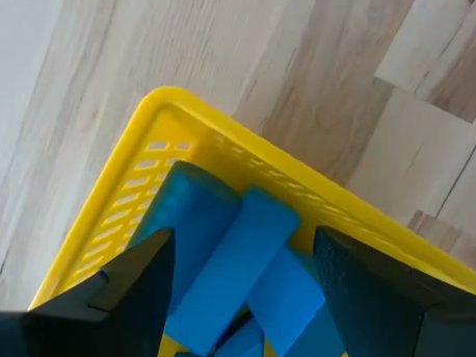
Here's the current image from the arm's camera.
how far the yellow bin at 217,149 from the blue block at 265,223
Approx. 3.9 cm.
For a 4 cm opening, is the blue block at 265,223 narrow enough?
Yes.
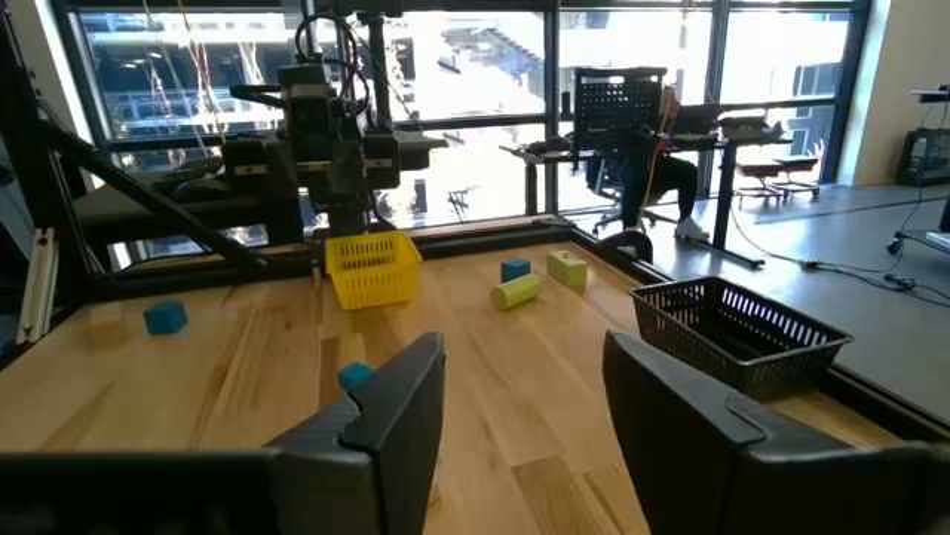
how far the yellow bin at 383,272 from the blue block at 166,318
Approx. 25.0 cm.
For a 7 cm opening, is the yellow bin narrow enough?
No.
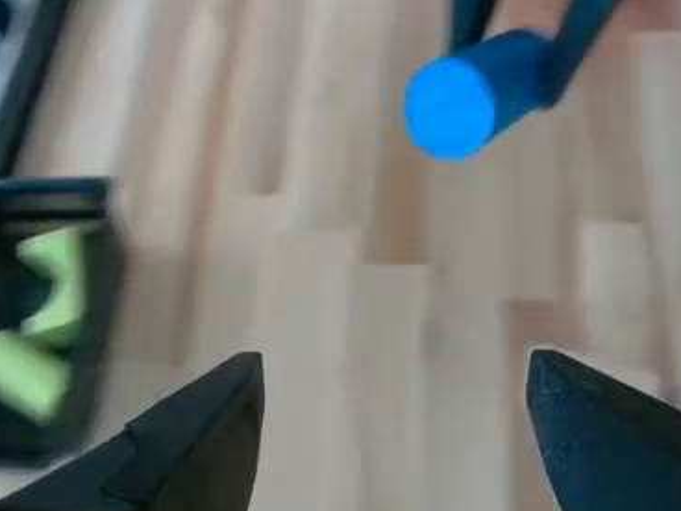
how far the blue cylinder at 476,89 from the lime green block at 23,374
Approx. 28.0 cm.
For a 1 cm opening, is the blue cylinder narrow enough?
No.
